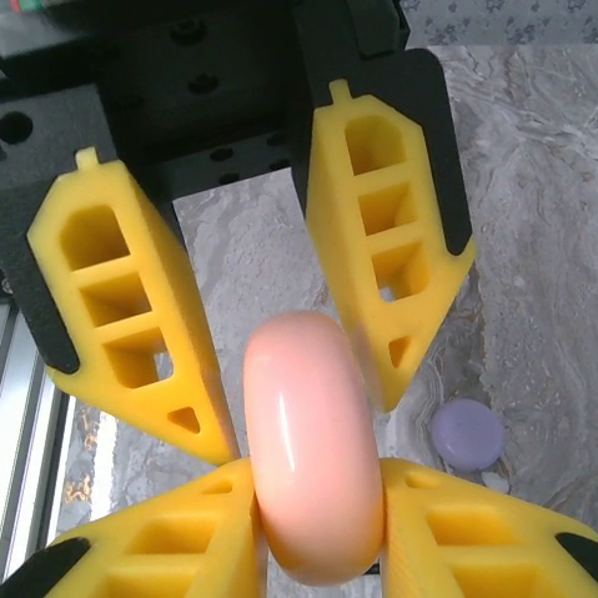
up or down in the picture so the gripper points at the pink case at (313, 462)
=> Up.
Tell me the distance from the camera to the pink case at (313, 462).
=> 2.9 inches.
